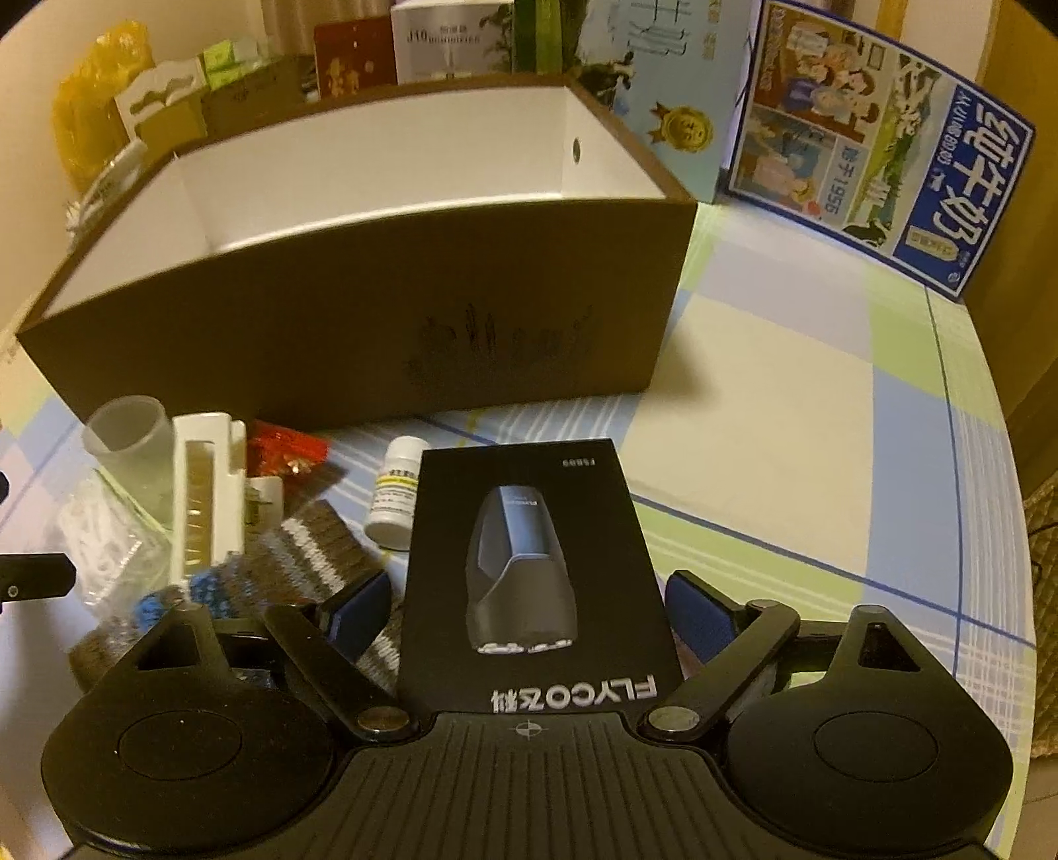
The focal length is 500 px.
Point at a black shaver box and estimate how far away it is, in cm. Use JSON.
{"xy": [534, 607], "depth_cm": 14.0}
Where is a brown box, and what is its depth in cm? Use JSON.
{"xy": [380, 252], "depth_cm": 17.2}
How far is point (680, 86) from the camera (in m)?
0.322
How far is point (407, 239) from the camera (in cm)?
16.9
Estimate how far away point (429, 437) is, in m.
0.254
